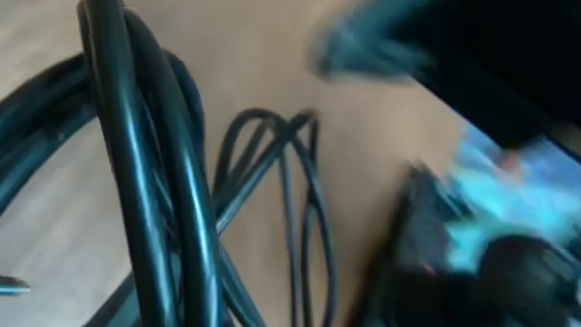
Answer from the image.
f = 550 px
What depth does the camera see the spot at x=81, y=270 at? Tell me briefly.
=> Approximately 34.2 cm.
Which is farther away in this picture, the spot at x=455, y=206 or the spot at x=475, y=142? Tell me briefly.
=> My answer is the spot at x=475, y=142.
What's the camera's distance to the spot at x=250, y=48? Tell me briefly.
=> 48.0 cm, roughly.
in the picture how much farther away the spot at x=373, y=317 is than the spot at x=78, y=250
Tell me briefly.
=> That's about 14.4 cm.
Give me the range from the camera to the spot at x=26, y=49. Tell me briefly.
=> Depth: 34.0 cm.
